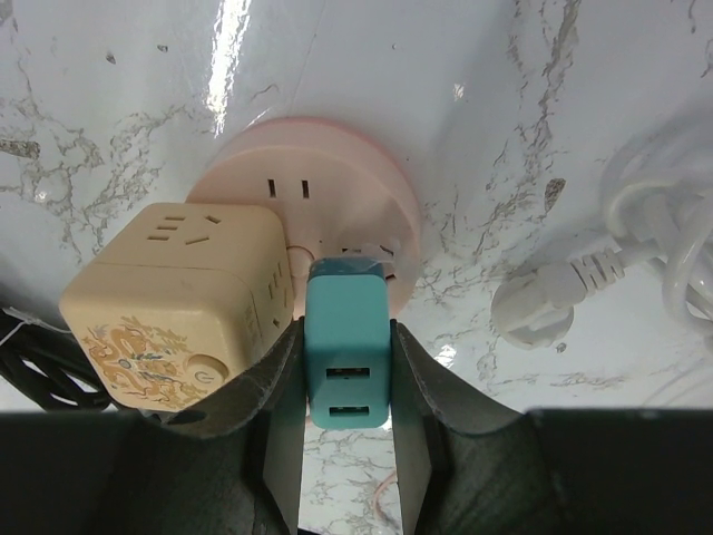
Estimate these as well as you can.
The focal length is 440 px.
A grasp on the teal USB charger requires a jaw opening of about 24 mm.
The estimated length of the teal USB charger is 56 mm.
